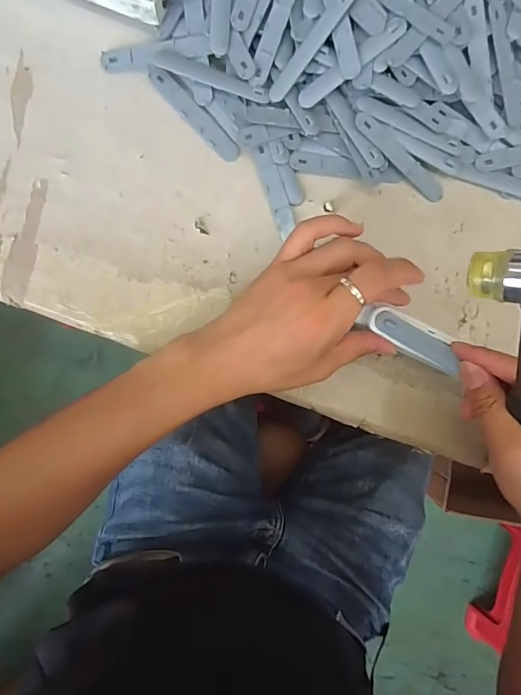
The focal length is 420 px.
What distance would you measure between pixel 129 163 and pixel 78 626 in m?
0.43

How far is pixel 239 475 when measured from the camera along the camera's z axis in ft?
1.71

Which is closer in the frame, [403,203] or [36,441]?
[36,441]

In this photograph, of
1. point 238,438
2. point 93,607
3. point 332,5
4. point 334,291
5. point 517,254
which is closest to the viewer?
point 517,254

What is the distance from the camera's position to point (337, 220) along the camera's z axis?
0.29 meters

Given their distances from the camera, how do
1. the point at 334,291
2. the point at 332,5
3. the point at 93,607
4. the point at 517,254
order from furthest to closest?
the point at 93,607 > the point at 332,5 > the point at 334,291 > the point at 517,254

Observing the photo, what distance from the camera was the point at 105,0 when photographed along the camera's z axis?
321 mm

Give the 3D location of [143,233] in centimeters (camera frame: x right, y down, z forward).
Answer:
(-9.6, -9.4, 34.9)

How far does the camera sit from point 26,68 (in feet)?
1.12

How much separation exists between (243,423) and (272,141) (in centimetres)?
34.1

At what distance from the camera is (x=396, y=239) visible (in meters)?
0.35

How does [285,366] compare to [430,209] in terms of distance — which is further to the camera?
[430,209]

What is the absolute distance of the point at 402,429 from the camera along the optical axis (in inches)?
13.99

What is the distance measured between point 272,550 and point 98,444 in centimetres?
28.2

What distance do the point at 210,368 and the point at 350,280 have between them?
11.0 centimetres

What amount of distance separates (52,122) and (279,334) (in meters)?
0.26

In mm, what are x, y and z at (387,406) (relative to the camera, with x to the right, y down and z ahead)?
(107, 50, 354)

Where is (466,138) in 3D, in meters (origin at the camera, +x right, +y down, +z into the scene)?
(0.170, -0.173, 0.346)

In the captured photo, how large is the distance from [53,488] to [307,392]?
197mm

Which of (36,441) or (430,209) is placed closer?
(36,441)

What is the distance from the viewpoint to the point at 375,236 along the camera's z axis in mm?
354

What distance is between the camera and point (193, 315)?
353 millimetres

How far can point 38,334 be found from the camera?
1.01m
